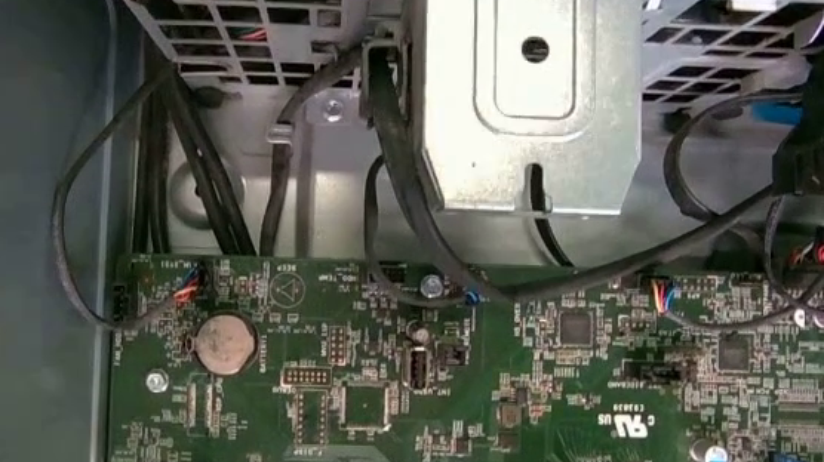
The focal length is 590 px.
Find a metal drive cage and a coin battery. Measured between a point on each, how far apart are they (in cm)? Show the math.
Metal drive cage: pixel (528, 59), depth ~ 12.8 cm
Coin battery: pixel (227, 336), depth ~ 19.9 cm
Difference in the image plane ~ 10.6 cm
Depth difference = 19.9 - 12.8 = 7.1 cm
Total distance = sqrt(difference in the image plane**2 + depth difference**2) = sqrt(10.6**2 + 7.1**2) = 12.8 cm
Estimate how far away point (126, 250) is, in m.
0.213
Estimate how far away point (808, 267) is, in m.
0.206
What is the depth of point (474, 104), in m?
0.127
